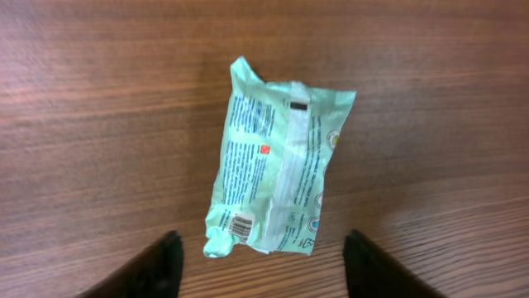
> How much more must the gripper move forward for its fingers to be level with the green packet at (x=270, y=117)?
6.8 centimeters
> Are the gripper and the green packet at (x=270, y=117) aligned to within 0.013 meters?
nope
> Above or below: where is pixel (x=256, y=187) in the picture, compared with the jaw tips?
above
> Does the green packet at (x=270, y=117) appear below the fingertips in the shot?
nope
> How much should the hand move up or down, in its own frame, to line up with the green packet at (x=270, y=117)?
2.4 centimeters up
